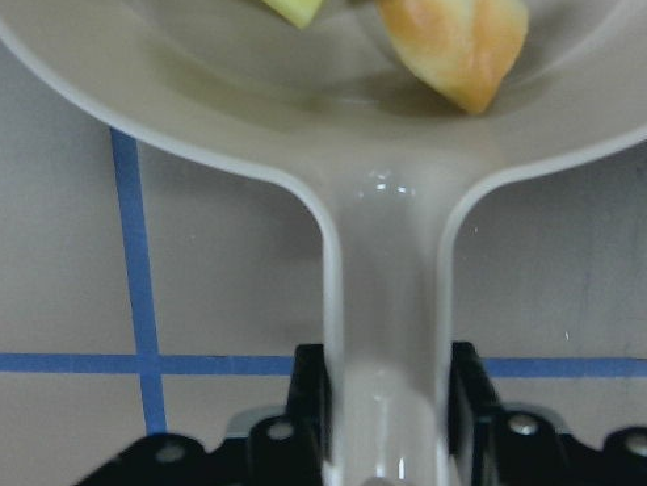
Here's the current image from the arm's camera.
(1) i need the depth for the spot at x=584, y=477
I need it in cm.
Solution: About 8.6 centimeters
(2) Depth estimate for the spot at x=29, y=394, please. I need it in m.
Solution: About 0.287 meters
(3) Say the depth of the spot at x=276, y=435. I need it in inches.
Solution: About 4.3 inches
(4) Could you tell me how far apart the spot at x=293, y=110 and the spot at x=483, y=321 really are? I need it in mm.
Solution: About 134 millimeters
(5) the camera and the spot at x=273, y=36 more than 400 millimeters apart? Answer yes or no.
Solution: No
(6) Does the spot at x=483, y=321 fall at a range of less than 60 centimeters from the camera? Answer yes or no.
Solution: Yes
